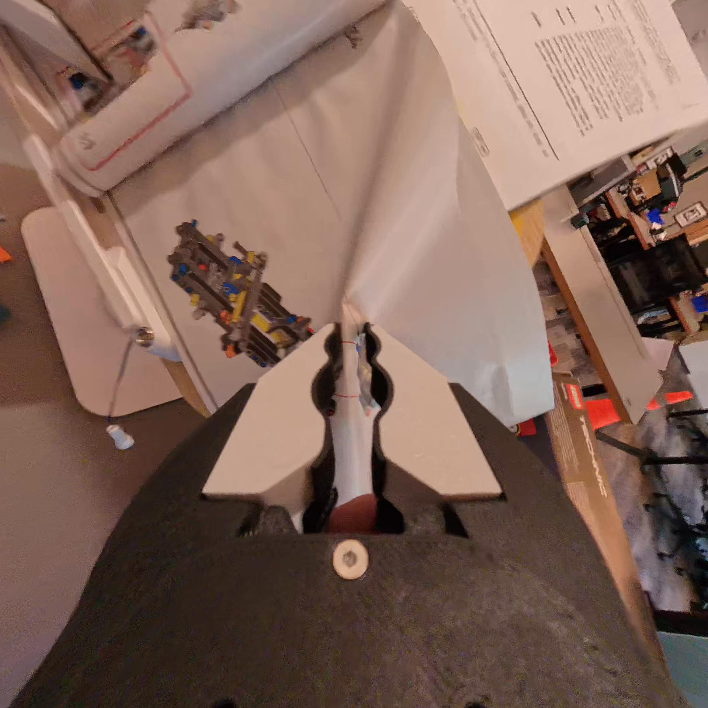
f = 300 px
Farther one, the surface at (105, 253) or the surface at (492, 428)?
A) the surface at (105, 253)
B) the surface at (492, 428)
=> A)
How far back from the lens is the surface at (617, 350)?
A) 73.5 centimeters
B) 125.9 centimeters
=> B)
Determine whether the surface at (565, 220) or the surface at (370, 483) is closer to the camera.
A) the surface at (565, 220)
B) the surface at (370, 483)
=> B)
Give the depth of the surface at (25, 503) relative to the camera.
A) 41.3 centimeters
B) 13.4 centimeters
C) 72.3 centimeters
D) 23.5 centimeters
=> D)
At what distance from the camera does the surface at (254, 153) appear?
A) 33.4 centimeters
B) 69.7 centimeters
C) 7.6 centimeters
D) 16.0 centimeters
=> D)
The surface at (565, 220) and the surface at (105, 253): distance?
A) 326.4 centimeters
B) 184.8 centimeters
=> B)
